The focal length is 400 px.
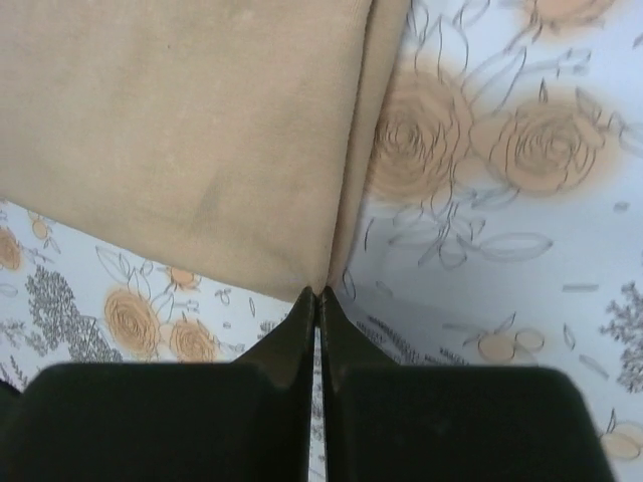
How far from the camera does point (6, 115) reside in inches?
7.49

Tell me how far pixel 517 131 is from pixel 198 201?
0.115m

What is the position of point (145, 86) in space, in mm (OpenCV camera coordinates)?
(-69, -62, 152)

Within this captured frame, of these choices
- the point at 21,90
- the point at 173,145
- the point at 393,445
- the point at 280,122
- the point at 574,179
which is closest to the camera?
the point at 393,445

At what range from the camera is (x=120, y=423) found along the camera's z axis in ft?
0.102

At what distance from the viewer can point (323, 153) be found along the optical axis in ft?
0.427

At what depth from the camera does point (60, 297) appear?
23.1cm

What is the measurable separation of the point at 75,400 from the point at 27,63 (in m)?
0.206

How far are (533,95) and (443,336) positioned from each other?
82mm

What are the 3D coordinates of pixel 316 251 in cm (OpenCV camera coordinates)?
(-0.2, 0.2, 14.2)

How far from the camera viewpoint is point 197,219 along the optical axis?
15.9cm

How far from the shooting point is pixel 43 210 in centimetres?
20.2

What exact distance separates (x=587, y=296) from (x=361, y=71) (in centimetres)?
9.7

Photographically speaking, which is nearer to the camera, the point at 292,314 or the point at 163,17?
the point at 292,314

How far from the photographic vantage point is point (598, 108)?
105mm

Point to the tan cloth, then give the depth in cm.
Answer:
[191, 131], 14.8 cm

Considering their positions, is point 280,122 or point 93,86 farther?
point 93,86

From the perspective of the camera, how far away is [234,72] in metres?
0.135
